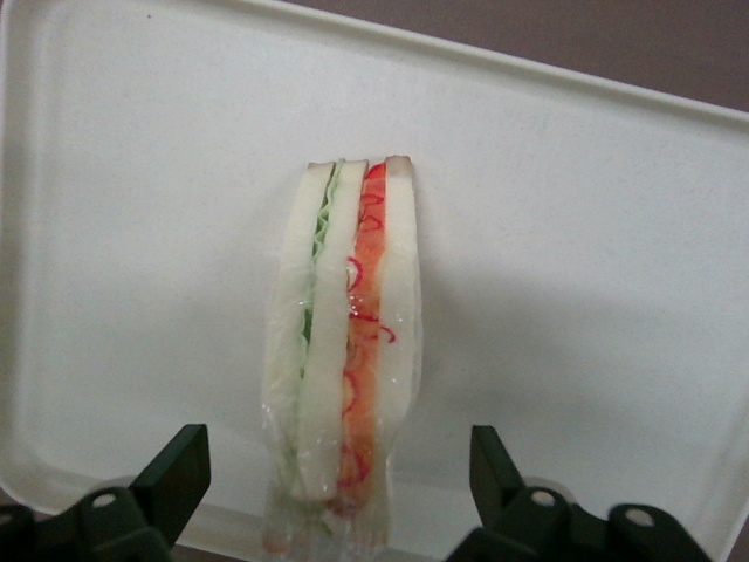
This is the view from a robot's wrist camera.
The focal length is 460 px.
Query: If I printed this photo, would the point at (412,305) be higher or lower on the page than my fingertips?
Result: Higher.
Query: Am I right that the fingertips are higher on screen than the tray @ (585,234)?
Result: No.
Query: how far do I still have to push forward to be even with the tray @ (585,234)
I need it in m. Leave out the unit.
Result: 0.054
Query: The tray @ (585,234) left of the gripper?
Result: No.
